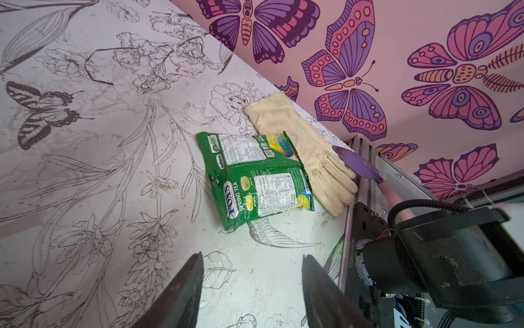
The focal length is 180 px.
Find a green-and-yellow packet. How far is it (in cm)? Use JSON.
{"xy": [255, 176], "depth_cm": 23.6}
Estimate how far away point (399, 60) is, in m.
0.36
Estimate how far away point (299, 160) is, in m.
0.29
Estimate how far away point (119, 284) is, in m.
0.16
